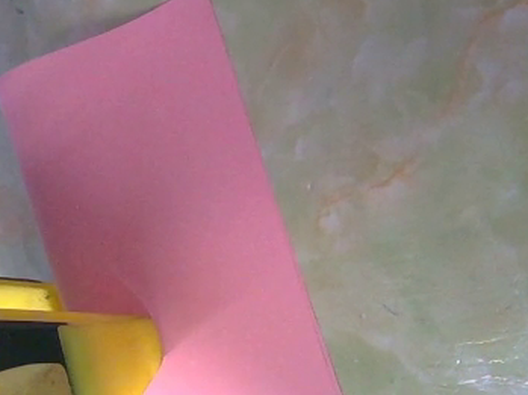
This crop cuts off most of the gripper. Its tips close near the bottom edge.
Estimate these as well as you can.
the pink paper @ (150, 189) L/R of the jaws - left
the pink paper @ (150, 189) distance along gripper axis - 104 mm
